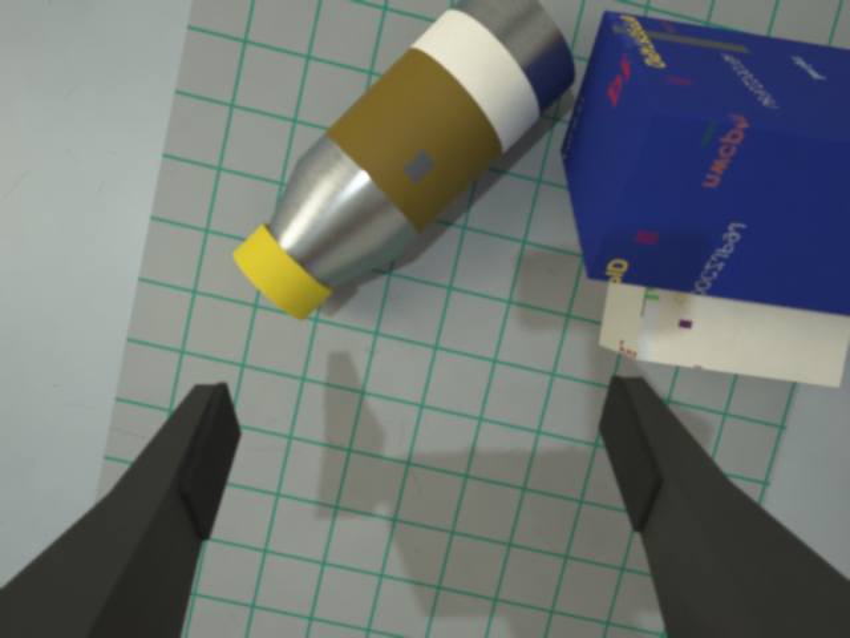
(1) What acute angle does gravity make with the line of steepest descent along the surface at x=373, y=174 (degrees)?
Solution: 87 degrees
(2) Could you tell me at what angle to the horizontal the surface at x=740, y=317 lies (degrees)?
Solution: 0 degrees
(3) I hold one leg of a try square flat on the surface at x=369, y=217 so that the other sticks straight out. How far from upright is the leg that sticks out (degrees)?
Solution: 24 degrees
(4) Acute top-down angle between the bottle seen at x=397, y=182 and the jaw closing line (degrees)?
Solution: 43 degrees
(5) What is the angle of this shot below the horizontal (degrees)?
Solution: 85 degrees
